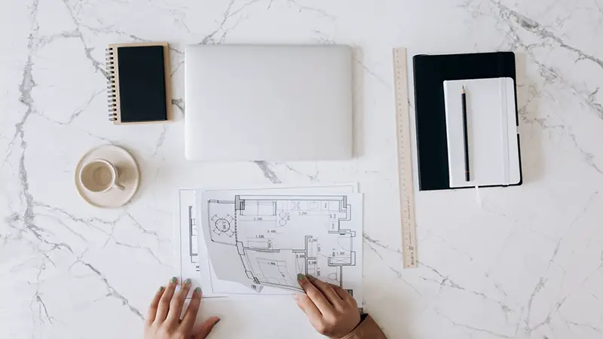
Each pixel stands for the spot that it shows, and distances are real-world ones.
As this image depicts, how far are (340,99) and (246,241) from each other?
1.20 feet

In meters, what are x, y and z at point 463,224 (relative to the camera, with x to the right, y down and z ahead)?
(0.35, 0.12, 0.97)

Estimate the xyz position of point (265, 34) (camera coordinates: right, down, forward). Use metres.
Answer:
(-0.08, -0.29, 0.95)

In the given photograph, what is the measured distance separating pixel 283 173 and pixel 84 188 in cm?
42

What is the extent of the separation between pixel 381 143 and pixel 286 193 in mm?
234

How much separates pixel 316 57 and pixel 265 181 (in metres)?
0.28

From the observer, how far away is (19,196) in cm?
97

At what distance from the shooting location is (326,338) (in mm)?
971

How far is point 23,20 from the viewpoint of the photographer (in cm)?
95

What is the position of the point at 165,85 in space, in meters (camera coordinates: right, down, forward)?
(-0.29, -0.18, 0.94)

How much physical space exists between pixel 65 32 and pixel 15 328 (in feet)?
2.16

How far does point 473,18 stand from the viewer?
96 cm

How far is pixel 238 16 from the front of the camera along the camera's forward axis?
0.95 metres

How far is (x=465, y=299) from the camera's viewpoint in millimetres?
973

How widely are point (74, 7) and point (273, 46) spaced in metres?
0.44

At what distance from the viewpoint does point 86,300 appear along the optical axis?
38.2 inches

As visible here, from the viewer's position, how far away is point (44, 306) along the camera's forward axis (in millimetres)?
971

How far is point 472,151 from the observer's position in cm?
93
